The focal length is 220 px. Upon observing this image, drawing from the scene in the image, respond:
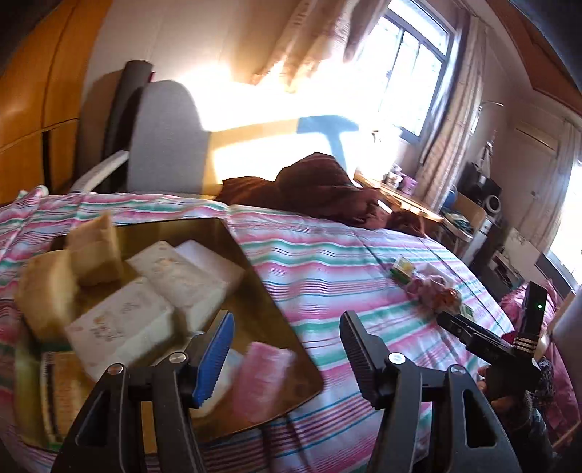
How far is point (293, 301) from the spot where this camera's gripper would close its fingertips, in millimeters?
159

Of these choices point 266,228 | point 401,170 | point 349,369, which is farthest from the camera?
point 401,170

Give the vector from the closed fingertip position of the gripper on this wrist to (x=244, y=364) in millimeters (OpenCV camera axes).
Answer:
(-32, 50, 26)

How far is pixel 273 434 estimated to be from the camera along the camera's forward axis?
0.482 feet

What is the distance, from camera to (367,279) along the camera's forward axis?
398mm

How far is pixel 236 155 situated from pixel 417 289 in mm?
850

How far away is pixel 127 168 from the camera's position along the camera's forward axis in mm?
743

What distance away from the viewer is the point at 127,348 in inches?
4.85

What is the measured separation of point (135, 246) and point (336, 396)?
31.1cm

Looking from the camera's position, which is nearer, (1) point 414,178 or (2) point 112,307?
(2) point 112,307

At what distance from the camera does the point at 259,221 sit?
44.7cm

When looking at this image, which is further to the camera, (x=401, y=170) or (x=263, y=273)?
(x=401, y=170)

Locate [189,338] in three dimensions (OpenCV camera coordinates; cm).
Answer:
(-8.6, 7.5, 17.7)

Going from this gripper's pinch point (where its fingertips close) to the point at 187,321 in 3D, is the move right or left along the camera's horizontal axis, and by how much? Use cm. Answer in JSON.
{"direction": "left", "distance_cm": 8.3}

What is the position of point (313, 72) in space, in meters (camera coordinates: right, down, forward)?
(0.132, -0.893, 0.827)

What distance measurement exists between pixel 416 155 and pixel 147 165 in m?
1.837

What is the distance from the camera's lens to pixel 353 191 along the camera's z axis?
19.91 inches

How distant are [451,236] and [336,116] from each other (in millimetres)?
1578

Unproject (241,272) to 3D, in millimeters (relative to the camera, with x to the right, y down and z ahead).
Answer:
(-52, 21, 255)

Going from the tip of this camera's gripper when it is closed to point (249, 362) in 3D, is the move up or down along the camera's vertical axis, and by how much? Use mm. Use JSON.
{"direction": "down", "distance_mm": 48}

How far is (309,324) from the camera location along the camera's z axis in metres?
0.258

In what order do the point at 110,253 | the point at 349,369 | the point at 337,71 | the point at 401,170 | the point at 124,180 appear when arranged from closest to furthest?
1. the point at 110,253
2. the point at 349,369
3. the point at 124,180
4. the point at 337,71
5. the point at 401,170

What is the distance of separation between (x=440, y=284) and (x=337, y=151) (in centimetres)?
88.2

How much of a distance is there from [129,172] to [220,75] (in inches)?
26.54

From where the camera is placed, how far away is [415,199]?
4.491 feet

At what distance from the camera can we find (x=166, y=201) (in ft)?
1.317
